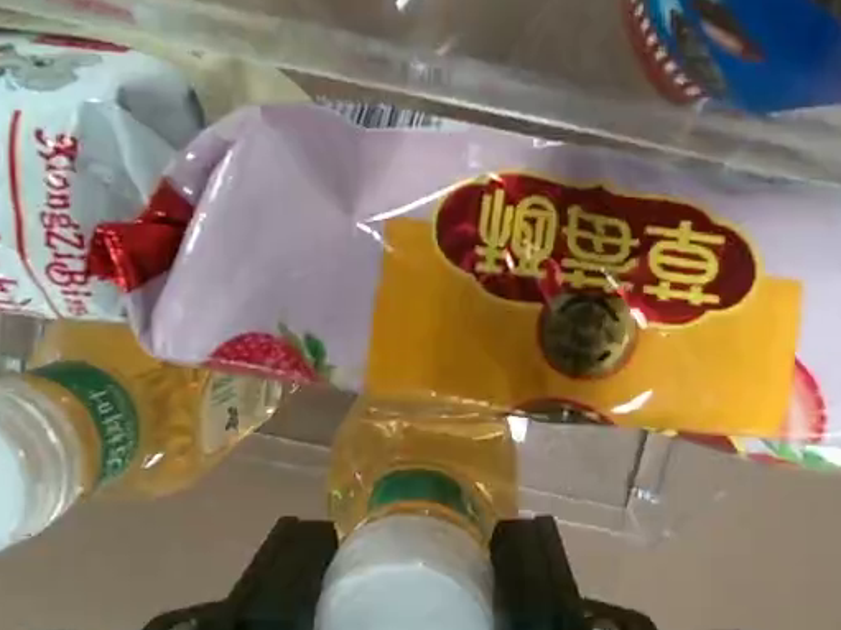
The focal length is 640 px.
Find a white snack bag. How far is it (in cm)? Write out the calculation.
Position in the image: (25, 191)
Opposite edges: (56, 315), (66, 41)
Span in pixels = √((66 - 56)² + (315 - 41)²) = 274 px
True span ≈ 5.8 cm
Depth = focal length · true span / span in pixels = 640 · 5.8 / 274 = 13.5 cm
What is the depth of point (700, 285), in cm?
12.1
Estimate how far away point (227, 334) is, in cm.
12.0
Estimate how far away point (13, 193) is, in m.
0.124
